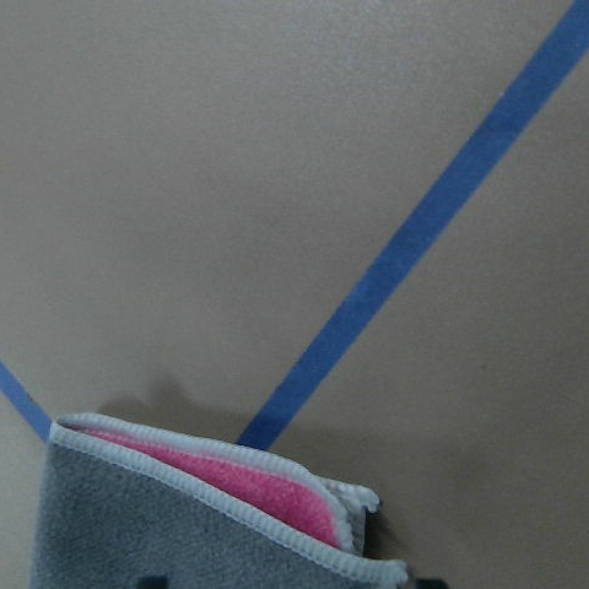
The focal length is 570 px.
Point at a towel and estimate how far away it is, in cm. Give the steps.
Pixel: (147, 506)
Endpoints: (41, 501), (378, 501)
Size in the image = 378 - 41 = 337 px
Real size: about 11.4 cm
Depth = focal length * real size / size in the image = 570 * 11.4 / 337 = 19.3 cm
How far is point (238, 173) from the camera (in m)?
0.187
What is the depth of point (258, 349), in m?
0.186
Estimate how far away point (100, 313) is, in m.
0.217
